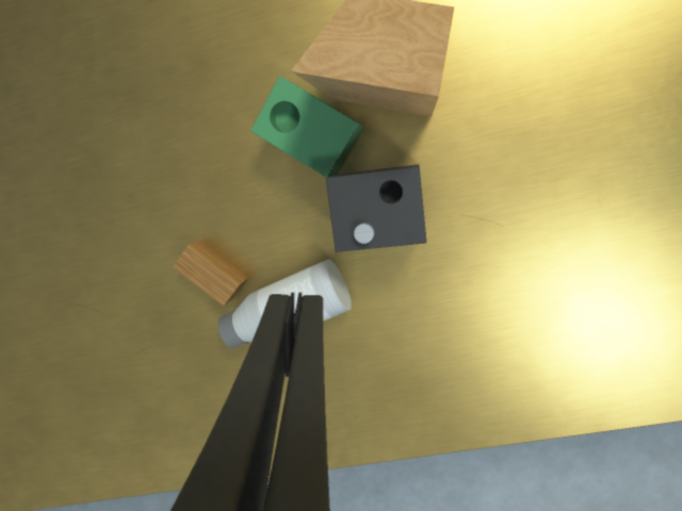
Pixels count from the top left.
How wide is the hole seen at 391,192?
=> about 16 mm
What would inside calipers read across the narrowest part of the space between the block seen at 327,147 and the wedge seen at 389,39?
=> about 5 mm
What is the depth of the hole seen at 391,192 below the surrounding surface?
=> about 19 mm
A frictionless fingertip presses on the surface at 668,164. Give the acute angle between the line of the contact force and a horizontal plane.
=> about 90 deg
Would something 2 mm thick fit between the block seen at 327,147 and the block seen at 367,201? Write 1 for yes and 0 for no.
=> 1
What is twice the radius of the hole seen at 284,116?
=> about 22 mm
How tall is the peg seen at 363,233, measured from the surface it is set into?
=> about 6 mm
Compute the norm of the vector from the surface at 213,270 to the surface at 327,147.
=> about 144 mm
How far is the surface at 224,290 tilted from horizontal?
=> about 0 deg
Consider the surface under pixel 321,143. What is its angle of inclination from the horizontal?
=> about 0 deg
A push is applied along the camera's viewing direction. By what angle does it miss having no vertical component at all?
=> about 76 deg
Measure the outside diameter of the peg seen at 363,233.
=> about 13 mm
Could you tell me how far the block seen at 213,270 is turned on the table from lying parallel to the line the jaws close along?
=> about 35 deg
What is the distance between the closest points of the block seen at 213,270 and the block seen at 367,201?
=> about 98 mm
